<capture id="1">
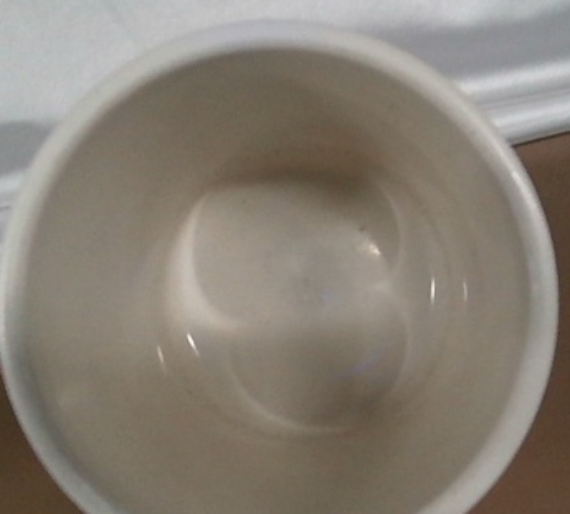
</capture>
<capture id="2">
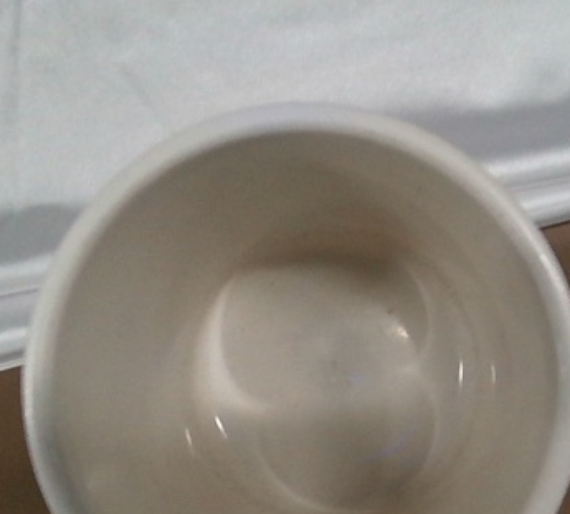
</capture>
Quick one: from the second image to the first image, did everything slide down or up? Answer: Up.
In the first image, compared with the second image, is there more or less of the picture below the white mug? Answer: More.
